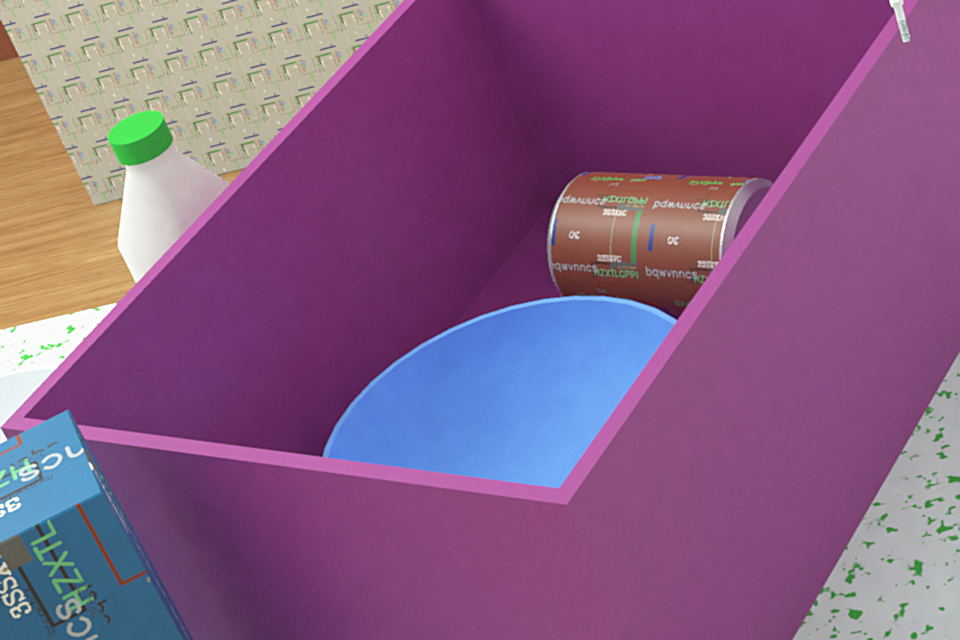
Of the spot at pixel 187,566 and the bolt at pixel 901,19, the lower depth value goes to the bolt at pixel 901,19.
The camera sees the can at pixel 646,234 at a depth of 1192 mm.
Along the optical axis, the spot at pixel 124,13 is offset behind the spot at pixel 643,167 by 1964 mm.
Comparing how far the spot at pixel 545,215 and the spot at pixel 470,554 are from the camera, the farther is the spot at pixel 545,215.
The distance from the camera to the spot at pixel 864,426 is 1066 mm.
